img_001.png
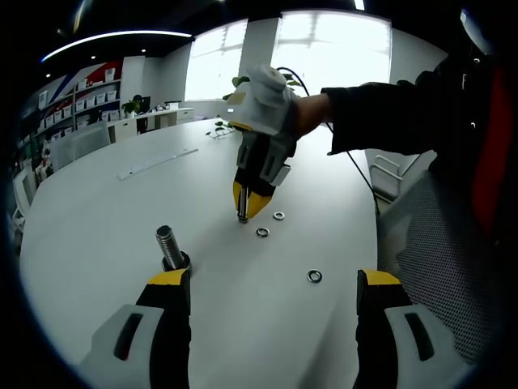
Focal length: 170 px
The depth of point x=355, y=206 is 356 mm.
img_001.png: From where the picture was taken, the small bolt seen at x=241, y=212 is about 263 mm away.
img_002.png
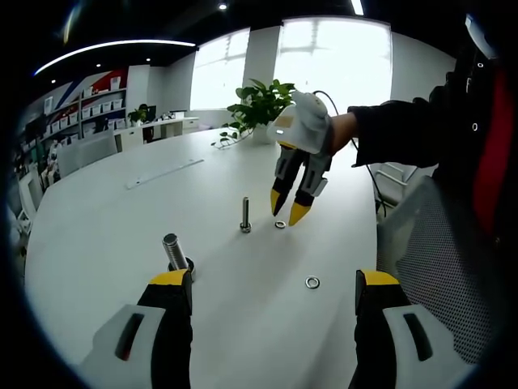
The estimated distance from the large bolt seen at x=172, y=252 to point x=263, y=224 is 175 mm.
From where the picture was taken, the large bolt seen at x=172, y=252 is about 152 mm away.
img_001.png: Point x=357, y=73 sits 1747 mm from the camera.
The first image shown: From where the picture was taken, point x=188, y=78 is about 3232 mm away.
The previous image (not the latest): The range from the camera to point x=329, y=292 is 174 mm.
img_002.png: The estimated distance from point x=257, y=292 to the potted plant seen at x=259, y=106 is 790 mm.
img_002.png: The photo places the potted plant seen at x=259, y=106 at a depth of 743 mm.
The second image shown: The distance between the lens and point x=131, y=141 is 1945 mm.
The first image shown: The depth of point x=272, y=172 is 218 mm.
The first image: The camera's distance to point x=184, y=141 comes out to 637 mm.
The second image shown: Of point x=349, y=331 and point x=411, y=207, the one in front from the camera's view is point x=349, y=331.
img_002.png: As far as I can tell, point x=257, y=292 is 181 mm from the camera.
